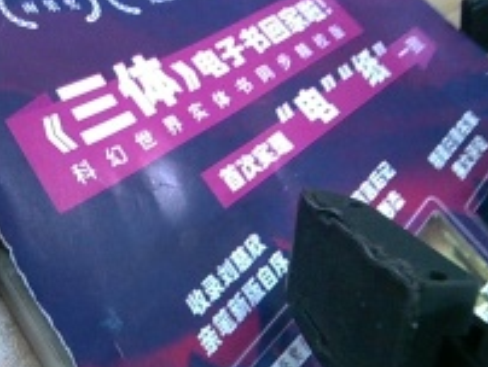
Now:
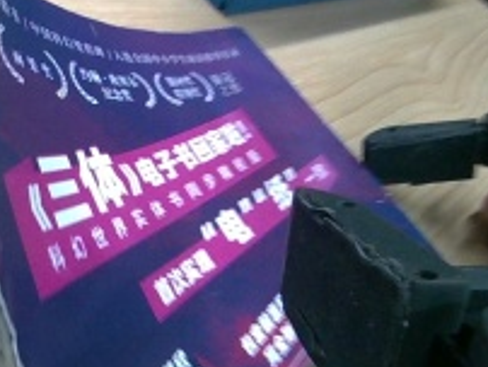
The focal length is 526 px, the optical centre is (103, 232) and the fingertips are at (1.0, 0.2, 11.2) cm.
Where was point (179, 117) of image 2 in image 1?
[246, 0]
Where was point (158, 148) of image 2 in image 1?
[220, 37]
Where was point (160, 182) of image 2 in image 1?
[224, 71]
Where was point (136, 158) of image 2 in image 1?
[193, 53]
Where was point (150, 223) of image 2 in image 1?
[211, 114]
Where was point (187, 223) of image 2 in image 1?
[259, 107]
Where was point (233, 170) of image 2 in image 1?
[312, 47]
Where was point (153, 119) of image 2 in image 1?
[213, 8]
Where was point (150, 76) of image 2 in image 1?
out of view
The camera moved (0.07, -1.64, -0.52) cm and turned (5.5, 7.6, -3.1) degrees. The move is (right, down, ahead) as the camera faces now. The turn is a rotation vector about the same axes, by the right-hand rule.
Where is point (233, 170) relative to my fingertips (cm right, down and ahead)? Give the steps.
Match in image 1: (312, 47)
Lens distortion: small
Corrected for the turn = (312, 47) rotated by (-5.5, -7.6, 3.1) degrees = (238, 117)
Shift in y = 117 - 170 = -53 px
Pixels from centre = 117 - 232 = -115 px
Depth = (focal length * move down - pixels from centre * move ahead) / shift = (526 * (-1.64) - (-115) * (-0.52)) / (-53) = (-862.64 - 59.8) / (-53) = -922.44 / (-53) = 17.4 cm
Right of the camera = (x - centre x) * depth / focal length = (233 - 103) * 17.4 / 526 = 4.3 cm
Down from the camera = (y - centre y) * depth / focal length = (170 - 232) * 17.4 / 526 = -2.1 cm
From the fingertips = (right, down, depth) - fingertips = (4.3, -2.1, 17.4) - (1.0, 0.2, 11.2) = (3.3, -2.3, 6.2) cm
Would the fingertips close on that exact spot? no
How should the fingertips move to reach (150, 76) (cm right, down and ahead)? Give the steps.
Match in image 1: out of view, so can't triangulate
Depth ~ 18.6 cm
Right of the camera = (x - centre x) * depth / focal length = (150 - 103) * 18.6 / 526 = 1.7 cm
Down from the camera = (y - centre y) * depth / focal length = (76 - 232) * 18.6 / 526 = -5.5 cm
From the fingertips = (right, down, depth) - fingertips = (1.7, -5.5, 18.6) - (1.0, 0.2, 11.2) = (0.7, -5.7, 7.4) cm
Would the fingertips close on that exact spot? no
